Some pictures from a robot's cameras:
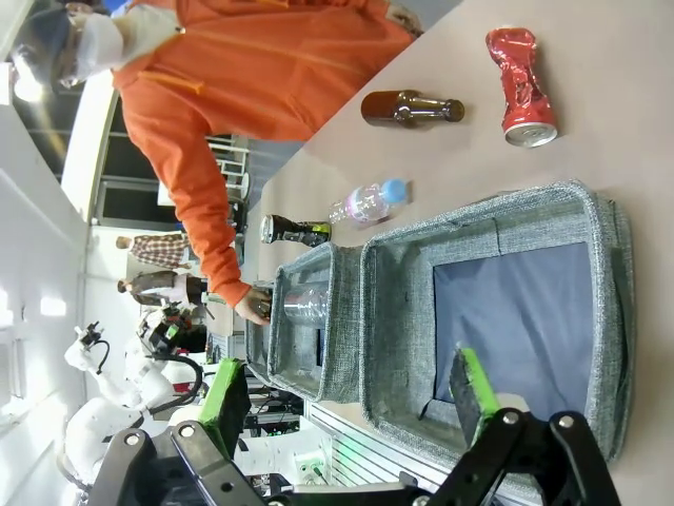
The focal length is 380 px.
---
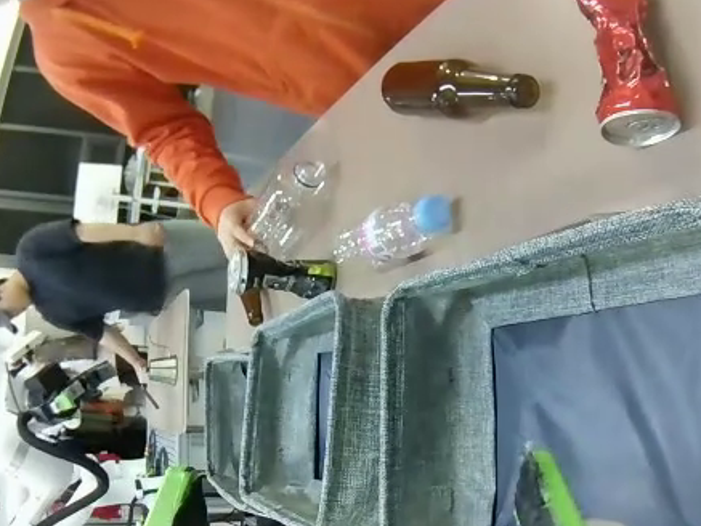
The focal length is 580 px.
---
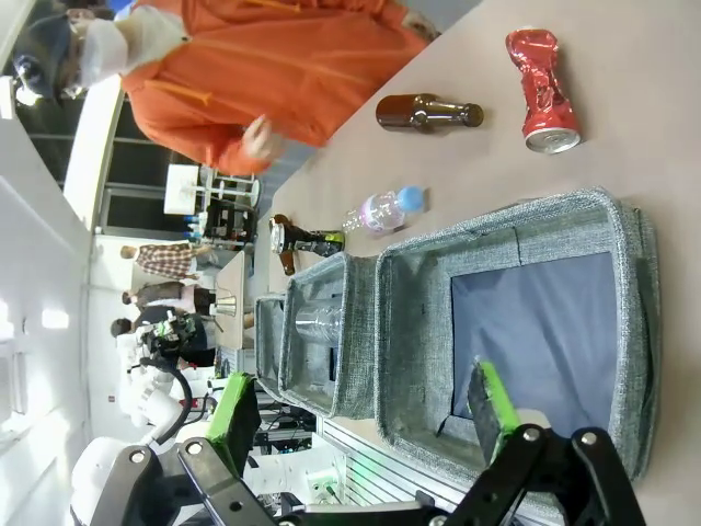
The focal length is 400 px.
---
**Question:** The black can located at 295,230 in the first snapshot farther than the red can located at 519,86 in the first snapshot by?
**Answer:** 418 mm

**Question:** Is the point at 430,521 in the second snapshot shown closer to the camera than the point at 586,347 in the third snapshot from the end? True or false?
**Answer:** False

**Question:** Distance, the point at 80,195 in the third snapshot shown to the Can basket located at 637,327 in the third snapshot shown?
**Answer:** 5924 mm

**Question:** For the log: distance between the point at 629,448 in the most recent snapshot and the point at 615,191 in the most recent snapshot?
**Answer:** 202 mm

